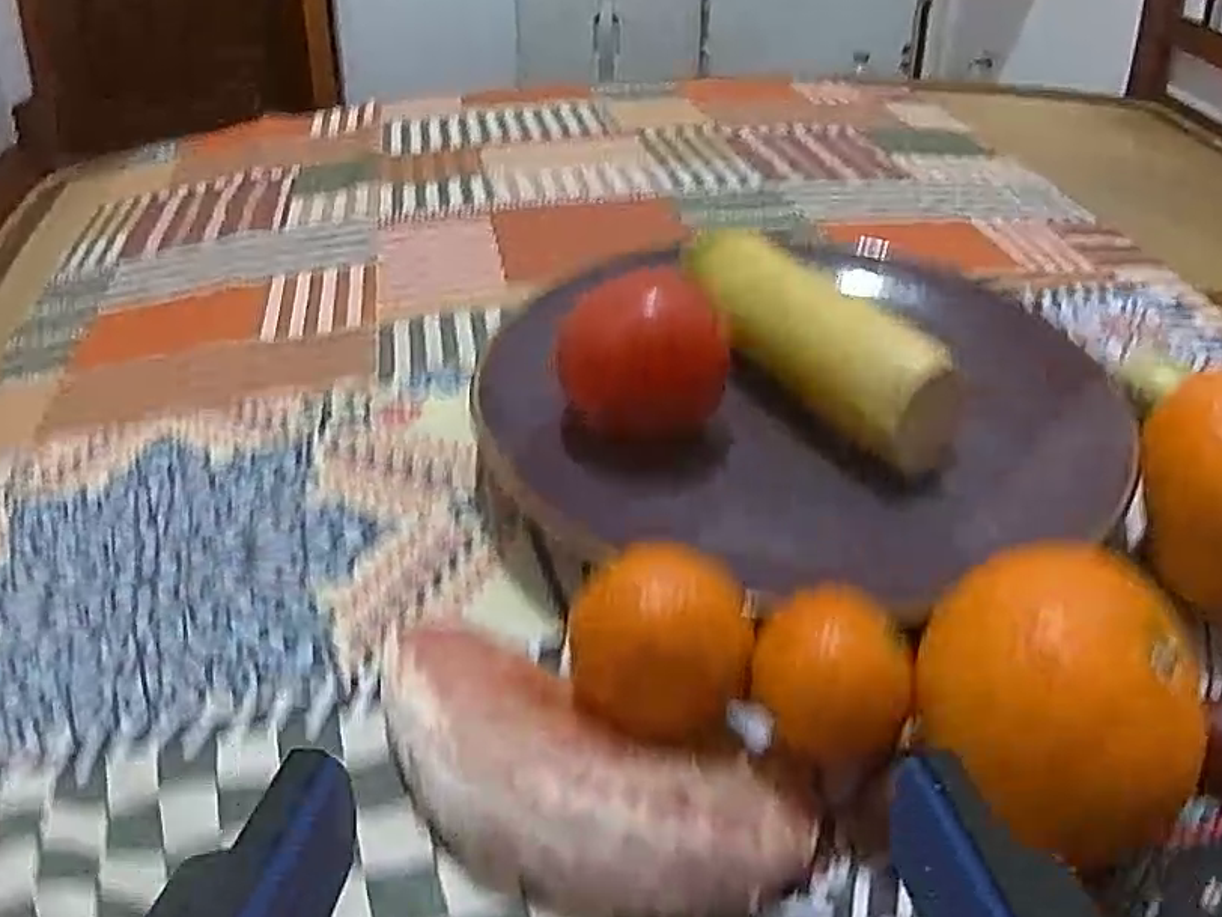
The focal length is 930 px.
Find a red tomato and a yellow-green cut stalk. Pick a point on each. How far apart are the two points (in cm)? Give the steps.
Red tomato: at (640, 350), depth ≈ 23.4 cm
Yellow-green cut stalk: at (835, 350), depth ≈ 25.5 cm
Difference in the image plane ≈ 5.6 cm
Depth difference = 25.5 - 23.4 = 2.1 cm
Distance = √(difference in the image plane² + depth difference²) = √(5.6² + 2.1²) = 6.0 cm
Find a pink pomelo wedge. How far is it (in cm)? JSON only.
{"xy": [596, 818], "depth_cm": 15.6}
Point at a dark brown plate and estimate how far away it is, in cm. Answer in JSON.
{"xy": [1015, 472], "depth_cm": 24.9}
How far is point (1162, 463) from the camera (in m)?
0.203
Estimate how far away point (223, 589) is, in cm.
23.4
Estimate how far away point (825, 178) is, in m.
0.956
